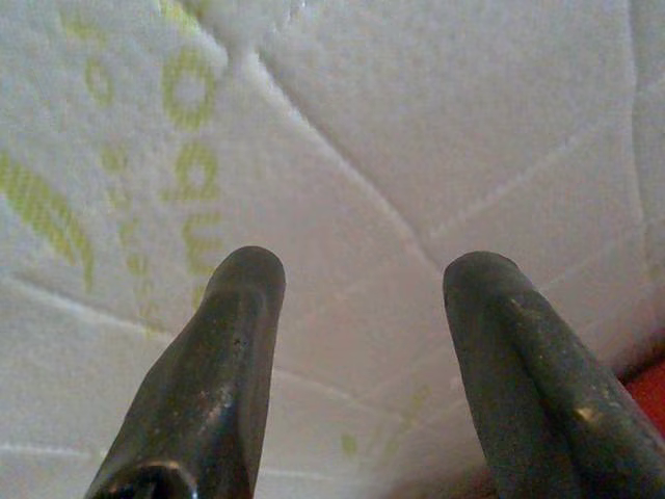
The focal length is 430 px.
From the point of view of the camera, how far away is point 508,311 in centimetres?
7.2

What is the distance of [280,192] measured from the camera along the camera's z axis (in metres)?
0.15

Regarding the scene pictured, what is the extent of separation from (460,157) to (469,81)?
3.0 cm

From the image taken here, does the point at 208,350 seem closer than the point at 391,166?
Yes

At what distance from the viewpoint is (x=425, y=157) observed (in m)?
0.16

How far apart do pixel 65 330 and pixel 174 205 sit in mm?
76

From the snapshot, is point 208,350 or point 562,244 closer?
point 208,350

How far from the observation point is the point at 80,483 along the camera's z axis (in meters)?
0.27

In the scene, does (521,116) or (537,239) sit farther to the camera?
(537,239)

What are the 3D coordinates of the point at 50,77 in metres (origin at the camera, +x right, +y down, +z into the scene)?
(-0.072, -0.044, 0.108)

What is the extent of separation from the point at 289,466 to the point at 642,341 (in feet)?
1.08

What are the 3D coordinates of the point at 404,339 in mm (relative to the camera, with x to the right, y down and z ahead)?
(42, 52, 246)

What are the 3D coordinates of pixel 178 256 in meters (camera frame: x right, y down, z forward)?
(-0.058, 0.002, 0.158)

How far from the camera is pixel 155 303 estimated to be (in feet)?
0.56

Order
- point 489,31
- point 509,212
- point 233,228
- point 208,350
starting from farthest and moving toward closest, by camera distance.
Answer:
1. point 509,212
2. point 233,228
3. point 489,31
4. point 208,350

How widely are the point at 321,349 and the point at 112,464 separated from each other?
179mm

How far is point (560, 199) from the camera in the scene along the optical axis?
19.5 centimetres

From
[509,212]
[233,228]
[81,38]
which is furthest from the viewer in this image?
[509,212]

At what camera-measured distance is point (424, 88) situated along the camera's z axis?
0.14 m

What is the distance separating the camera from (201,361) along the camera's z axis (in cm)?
6.2

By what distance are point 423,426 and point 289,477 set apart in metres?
0.13

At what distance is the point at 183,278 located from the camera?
16.6cm

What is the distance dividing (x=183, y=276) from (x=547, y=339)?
13.6 centimetres
